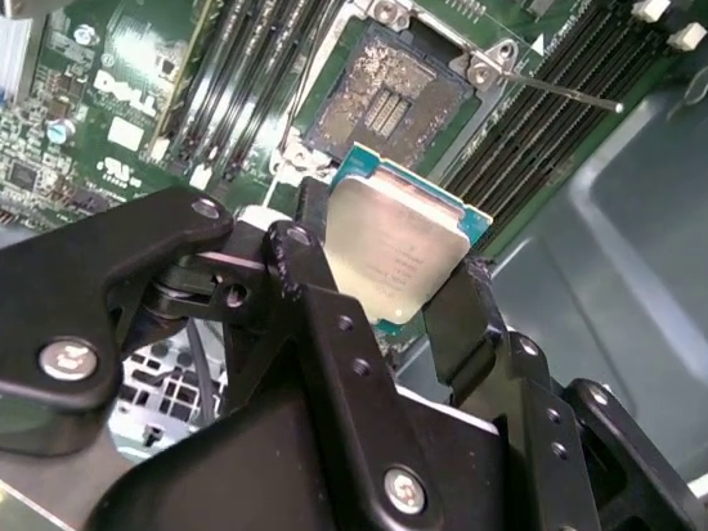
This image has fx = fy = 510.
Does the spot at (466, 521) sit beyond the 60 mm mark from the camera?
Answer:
Yep.
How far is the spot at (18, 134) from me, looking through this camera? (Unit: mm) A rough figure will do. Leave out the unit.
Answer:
227
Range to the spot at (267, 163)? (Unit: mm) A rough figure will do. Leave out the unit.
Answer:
236
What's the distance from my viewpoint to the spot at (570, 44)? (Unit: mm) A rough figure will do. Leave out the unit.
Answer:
201
